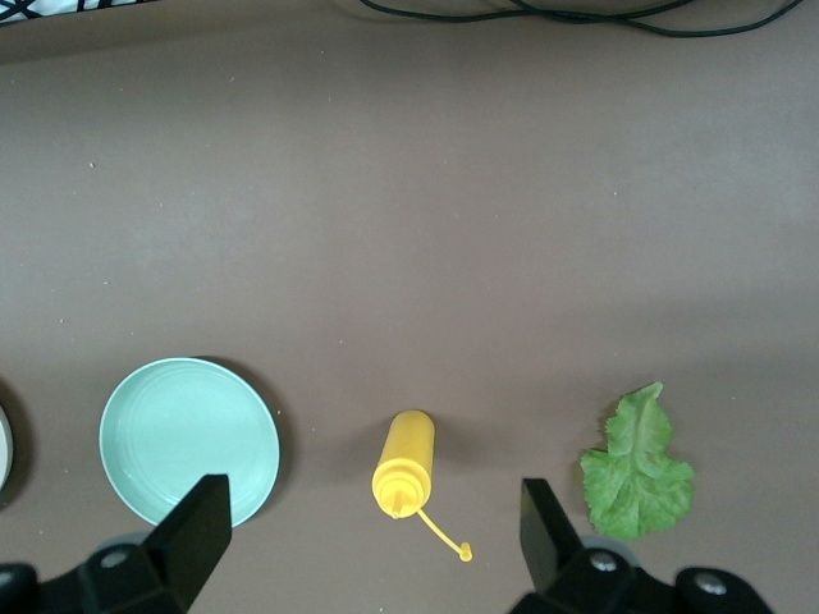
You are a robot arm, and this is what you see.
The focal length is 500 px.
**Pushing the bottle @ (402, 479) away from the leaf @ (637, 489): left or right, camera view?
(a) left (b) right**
a

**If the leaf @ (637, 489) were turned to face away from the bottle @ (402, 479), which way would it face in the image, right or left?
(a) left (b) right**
b

